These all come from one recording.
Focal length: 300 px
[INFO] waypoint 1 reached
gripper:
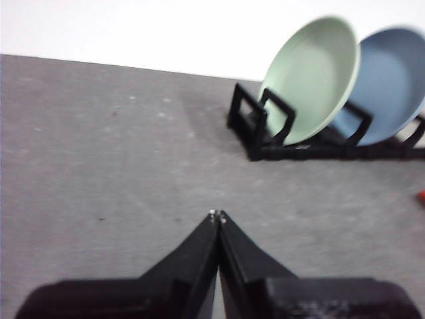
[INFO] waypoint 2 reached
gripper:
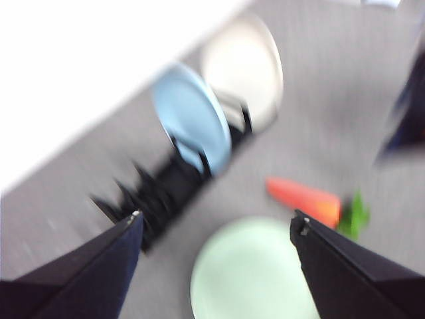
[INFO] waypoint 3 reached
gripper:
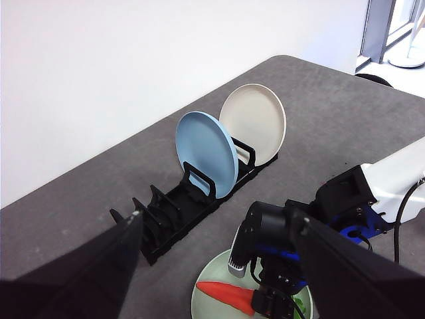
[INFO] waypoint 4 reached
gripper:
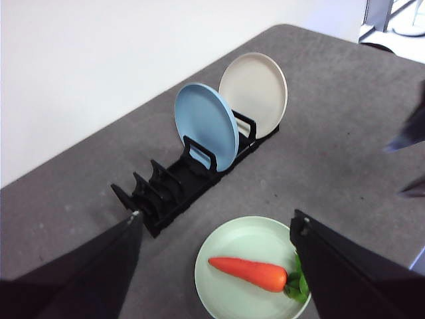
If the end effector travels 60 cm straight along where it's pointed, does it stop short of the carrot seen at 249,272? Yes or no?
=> No
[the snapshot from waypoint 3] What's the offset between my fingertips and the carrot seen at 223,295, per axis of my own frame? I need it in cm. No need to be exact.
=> 1 cm to the right, 33 cm down, 29 cm forward
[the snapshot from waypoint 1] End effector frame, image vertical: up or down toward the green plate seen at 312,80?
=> Up
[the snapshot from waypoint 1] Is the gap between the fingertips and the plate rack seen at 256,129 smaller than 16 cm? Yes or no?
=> No
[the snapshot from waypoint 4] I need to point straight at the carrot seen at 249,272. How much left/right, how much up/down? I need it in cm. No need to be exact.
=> 5 cm to the right, 28 cm down
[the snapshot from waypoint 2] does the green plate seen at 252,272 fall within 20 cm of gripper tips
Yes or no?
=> No
